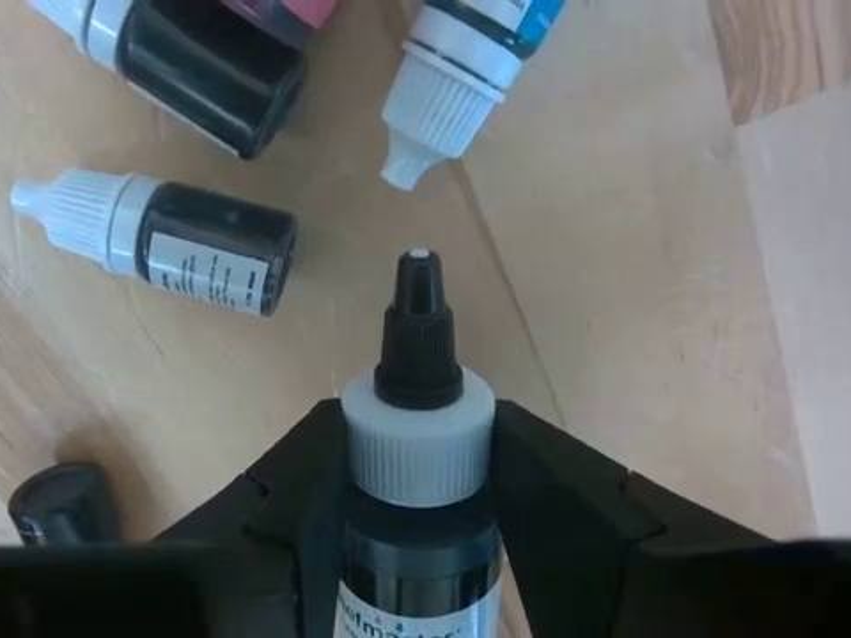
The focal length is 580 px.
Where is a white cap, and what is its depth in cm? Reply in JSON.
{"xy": [89, 206], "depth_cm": 9.5}
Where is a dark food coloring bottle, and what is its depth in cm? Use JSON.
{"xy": [421, 529], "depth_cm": 9.6}
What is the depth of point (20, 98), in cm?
10.4
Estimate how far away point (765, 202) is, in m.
0.10
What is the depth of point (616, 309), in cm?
11.3
